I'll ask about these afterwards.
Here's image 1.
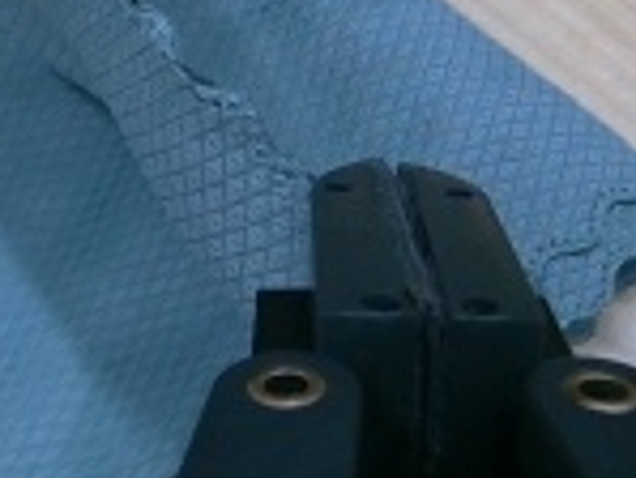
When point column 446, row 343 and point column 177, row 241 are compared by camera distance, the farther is point column 177, row 241.
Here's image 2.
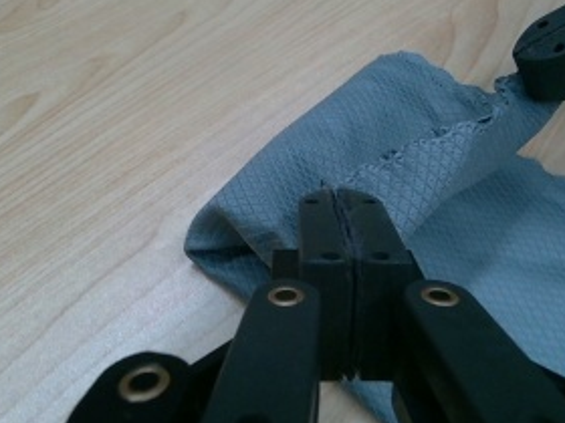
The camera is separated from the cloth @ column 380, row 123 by 17.7 cm.
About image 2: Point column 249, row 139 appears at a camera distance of 18.6 cm.
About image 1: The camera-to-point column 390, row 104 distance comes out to 16.2 cm.
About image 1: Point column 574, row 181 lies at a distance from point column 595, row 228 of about 0.9 cm.
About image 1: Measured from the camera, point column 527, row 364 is 7.4 cm away.
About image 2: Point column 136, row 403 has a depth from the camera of 5.6 cm.
